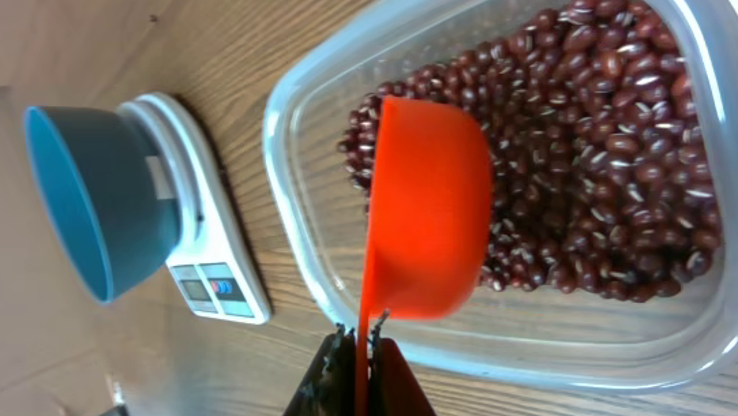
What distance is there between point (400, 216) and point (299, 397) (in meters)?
0.046

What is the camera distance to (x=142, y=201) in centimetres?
32.8

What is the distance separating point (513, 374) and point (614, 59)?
9.5 centimetres

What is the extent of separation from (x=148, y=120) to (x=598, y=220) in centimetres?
33.8

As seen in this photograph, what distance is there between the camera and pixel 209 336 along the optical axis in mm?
515

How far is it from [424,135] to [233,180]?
0.286m

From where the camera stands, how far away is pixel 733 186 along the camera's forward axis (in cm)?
8.5

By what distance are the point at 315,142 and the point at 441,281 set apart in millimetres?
103

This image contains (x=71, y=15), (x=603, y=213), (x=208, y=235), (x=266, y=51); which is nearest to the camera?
(x=603, y=213)

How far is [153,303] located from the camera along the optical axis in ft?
2.078

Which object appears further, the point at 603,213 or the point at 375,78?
the point at 375,78

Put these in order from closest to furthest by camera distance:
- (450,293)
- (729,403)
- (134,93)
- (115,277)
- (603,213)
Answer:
(450,293) → (603,213) → (729,403) → (115,277) → (134,93)

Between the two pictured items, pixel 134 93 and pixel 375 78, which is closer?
pixel 375 78

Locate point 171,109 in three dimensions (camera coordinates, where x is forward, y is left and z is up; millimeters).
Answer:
(361, 162, 81)

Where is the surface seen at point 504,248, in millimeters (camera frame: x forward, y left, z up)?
(167, -51, -15)

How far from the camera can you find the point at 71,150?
0.975 ft

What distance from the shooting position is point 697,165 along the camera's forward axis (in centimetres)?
11.1

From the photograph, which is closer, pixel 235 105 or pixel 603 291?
pixel 603 291

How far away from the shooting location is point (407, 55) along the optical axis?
15.0 centimetres

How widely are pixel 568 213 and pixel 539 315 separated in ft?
0.249

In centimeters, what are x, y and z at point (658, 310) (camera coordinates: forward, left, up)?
(16.9, -11.1, -3.9)

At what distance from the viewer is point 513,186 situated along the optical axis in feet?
0.534

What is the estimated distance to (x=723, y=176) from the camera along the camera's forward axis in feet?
0.284
